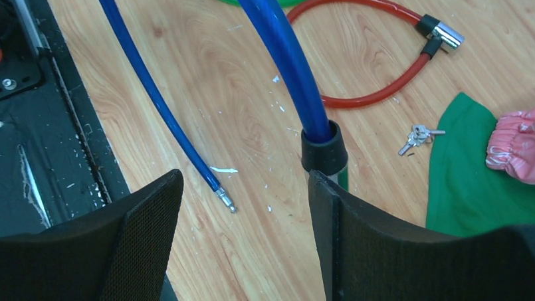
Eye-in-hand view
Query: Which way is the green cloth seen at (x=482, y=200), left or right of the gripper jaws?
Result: Going by the photo, right.
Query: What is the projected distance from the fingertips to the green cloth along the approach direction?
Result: About 0.082 m.
